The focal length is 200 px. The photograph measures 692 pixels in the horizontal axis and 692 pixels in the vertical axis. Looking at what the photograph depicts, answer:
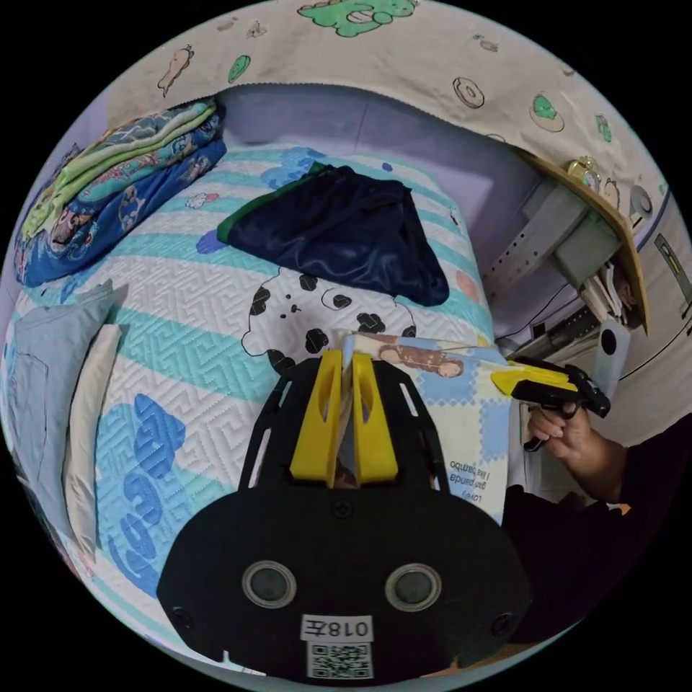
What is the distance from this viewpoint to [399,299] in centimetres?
34.2

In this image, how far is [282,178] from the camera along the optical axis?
1.567 feet

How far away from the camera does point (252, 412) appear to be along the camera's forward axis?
0.229 meters

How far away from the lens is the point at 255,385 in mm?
244

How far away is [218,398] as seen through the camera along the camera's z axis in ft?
0.737

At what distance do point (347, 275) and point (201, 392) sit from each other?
282mm

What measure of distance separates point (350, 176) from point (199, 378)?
2.081ft

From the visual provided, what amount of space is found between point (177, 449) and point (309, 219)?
45.4cm

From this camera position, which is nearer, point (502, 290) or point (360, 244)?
point (360, 244)

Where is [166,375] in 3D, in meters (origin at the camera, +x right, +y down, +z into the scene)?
(-0.254, 0.031, 0.214)

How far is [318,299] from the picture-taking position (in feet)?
1.049

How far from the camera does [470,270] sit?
0.444 metres

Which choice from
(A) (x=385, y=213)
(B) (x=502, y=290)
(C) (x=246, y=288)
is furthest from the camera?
(B) (x=502, y=290)

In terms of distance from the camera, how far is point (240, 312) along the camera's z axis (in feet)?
0.921

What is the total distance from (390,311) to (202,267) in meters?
0.350

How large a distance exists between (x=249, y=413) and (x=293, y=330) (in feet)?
0.430

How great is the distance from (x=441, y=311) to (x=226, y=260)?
41.0 centimetres

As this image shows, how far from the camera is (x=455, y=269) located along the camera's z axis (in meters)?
0.418

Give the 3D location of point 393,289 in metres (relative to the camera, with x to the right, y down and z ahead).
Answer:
(0.077, -0.108, 0.333)

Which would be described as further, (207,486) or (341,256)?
(341,256)

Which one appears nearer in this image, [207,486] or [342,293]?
[207,486]

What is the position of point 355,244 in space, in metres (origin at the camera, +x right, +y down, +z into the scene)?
(0.012, -0.195, 0.336)

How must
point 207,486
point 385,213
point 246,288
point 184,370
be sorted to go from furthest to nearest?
point 385,213, point 246,288, point 184,370, point 207,486
